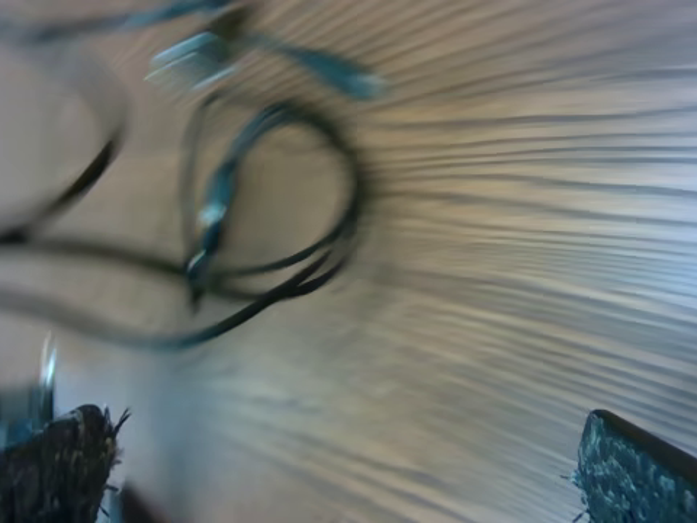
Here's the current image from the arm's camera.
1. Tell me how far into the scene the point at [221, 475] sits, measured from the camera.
Roughly 36.2 cm.
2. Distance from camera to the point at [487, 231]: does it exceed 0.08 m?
Yes.
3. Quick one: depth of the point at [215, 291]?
Roughly 35.9 cm.
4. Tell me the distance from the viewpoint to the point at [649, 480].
Roughly 7.4 cm.
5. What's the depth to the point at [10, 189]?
Roughly 77.0 cm.
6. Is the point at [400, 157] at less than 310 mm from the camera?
Yes.
